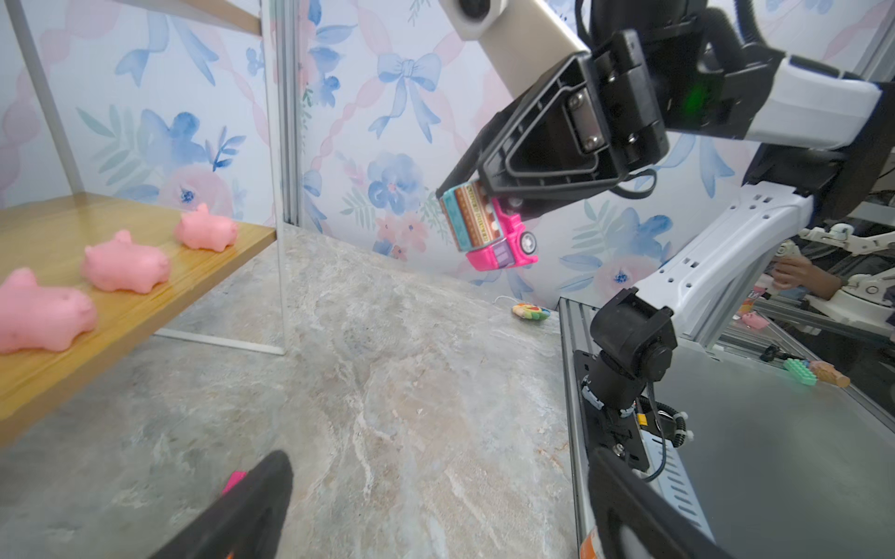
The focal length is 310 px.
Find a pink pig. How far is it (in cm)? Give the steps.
Location: (119, 264)
Opposite edges: (124, 289), (128, 231)
Apparent size = sqrt((128 - 124)^2 + (289 - 231)^2) = 58 px
Actual size ≈ 4.0 cm
Depth = focal length * actual size / apparent size = 310 * 4.0 / 58 = 21.4 cm
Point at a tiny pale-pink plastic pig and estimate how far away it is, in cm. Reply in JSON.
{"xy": [203, 229], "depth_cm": 26.5}
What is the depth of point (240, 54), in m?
0.623
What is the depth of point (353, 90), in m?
0.702
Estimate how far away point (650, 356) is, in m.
0.370
